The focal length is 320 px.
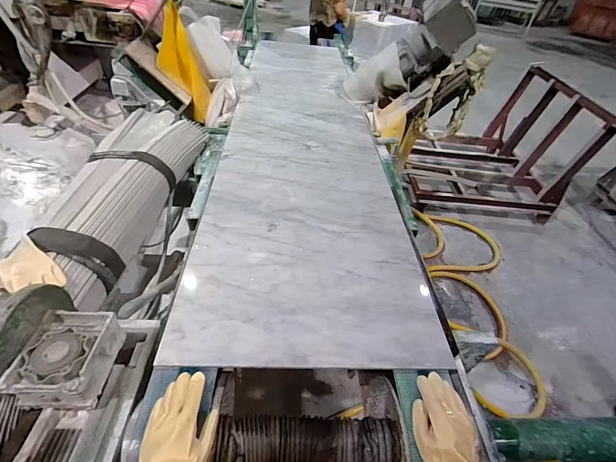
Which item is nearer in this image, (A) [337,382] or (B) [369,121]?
(A) [337,382]

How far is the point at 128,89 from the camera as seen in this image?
1.940 meters

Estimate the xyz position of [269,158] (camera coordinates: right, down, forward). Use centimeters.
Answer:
(-13.8, -26.3, 113.9)

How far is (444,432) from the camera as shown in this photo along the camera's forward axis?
0.527m

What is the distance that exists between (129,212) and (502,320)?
1.842m

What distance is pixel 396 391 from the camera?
0.621 meters

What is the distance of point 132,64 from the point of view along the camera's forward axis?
1324 mm

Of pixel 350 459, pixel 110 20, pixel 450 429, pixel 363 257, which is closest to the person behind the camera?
pixel 450 429

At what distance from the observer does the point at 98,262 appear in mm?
860

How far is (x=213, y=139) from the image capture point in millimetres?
1322

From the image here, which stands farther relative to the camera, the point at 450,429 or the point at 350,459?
the point at 350,459

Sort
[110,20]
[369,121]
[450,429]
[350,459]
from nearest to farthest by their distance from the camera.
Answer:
1. [450,429]
2. [350,459]
3. [369,121]
4. [110,20]

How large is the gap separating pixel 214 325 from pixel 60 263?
477 millimetres

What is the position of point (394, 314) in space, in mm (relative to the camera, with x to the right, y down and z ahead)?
(196, 189, 718)

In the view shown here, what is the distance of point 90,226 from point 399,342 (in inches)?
35.24

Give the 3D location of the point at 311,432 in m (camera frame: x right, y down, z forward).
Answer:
(0.007, 0.415, 0.649)

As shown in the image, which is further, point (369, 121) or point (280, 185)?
point (369, 121)

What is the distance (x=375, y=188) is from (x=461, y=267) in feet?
3.816

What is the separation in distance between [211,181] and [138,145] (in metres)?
0.334

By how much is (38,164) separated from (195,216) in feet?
5.980

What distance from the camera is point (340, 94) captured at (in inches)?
62.10

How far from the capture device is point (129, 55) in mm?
1222

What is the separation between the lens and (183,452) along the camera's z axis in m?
0.435
